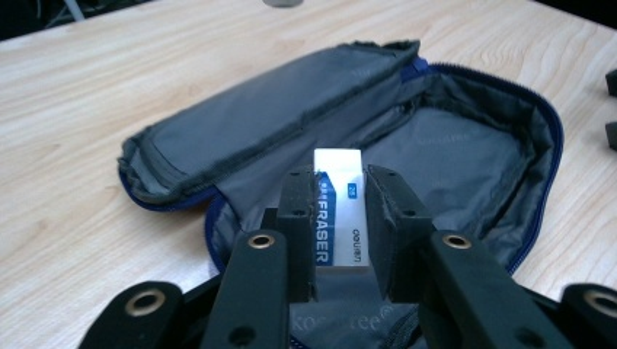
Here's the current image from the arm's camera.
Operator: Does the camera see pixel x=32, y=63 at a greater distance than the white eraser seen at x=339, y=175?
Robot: yes
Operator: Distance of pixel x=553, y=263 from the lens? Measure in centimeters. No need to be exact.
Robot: 18 cm from the camera.
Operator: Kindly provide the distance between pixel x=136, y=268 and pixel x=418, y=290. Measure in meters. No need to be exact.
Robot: They're about 0.16 m apart.
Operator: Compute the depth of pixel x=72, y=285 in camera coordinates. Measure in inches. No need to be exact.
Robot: Pixel x=72, y=285 sits about 7 in away.
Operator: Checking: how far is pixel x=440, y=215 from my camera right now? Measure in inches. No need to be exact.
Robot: Estimated at 7 in.
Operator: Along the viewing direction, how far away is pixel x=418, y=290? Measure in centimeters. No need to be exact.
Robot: I'd estimate 8 cm.
